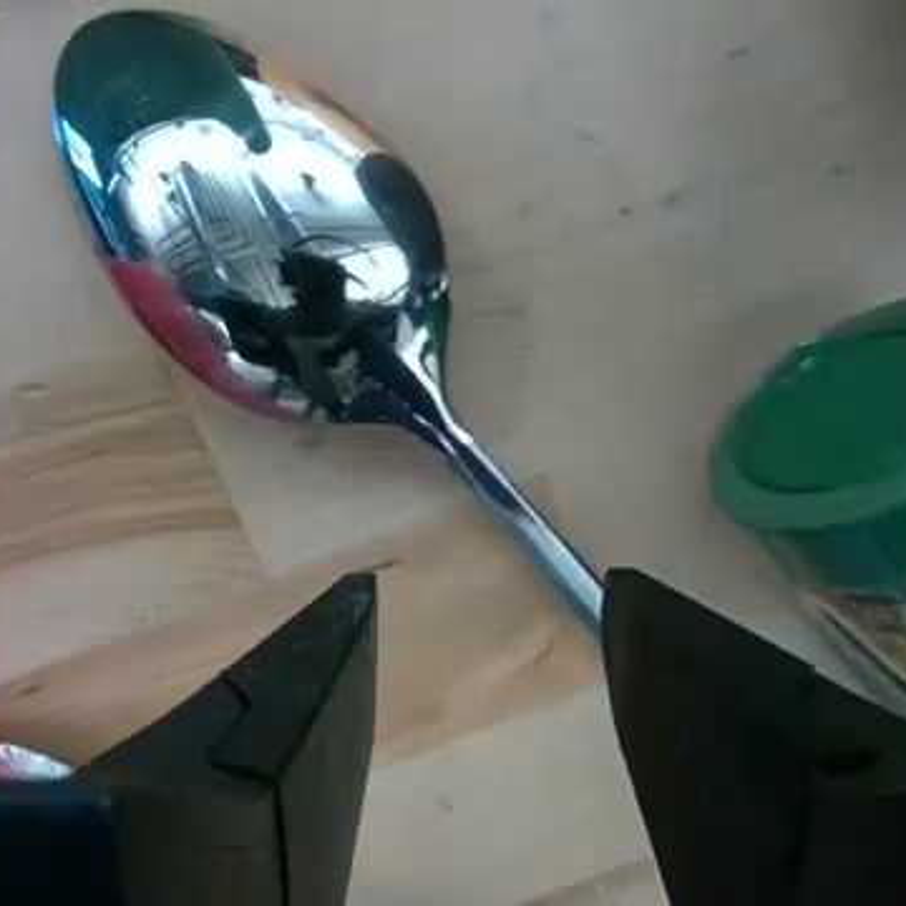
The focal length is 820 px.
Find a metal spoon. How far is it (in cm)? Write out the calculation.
Location: (265, 222)
Opposite edges: (269, 414), (432, 210)
Span in the image = √((432 - 269)² + (414 - 210)²) = 261 px
Physical span ≈ 3.7 cm
Distance from the camera = focal length · physical span / span in the image = 820 · 3.7 / 261 = 11.6 cm
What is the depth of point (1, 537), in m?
0.127
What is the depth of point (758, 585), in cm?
14.5
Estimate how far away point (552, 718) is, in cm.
15.0
